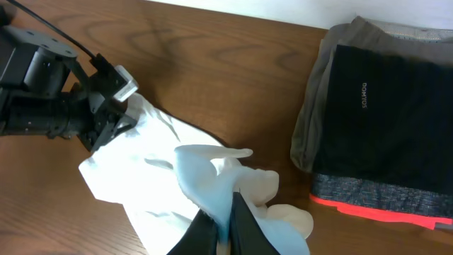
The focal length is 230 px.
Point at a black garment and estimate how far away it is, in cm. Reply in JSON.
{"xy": [387, 138], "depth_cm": 33.4}
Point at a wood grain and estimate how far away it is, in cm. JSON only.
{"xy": [219, 66], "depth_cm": 46.9}
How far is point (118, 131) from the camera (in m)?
0.391
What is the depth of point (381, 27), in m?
0.396
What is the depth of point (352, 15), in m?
0.417
